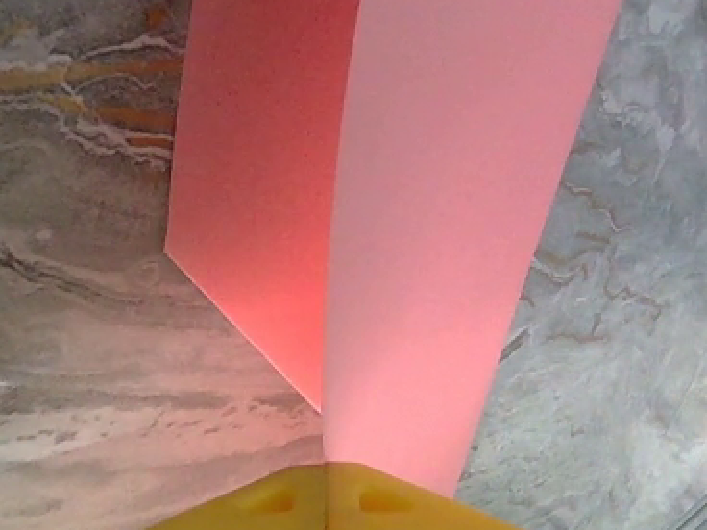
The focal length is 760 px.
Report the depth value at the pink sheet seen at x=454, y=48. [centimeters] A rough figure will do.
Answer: 9
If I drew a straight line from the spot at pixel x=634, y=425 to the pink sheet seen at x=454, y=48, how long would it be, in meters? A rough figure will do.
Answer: 0.27
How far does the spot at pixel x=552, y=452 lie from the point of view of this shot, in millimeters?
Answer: 259
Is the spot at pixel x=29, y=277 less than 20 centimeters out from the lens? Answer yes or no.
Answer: Yes.
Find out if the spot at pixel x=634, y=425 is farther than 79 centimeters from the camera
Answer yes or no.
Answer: No.
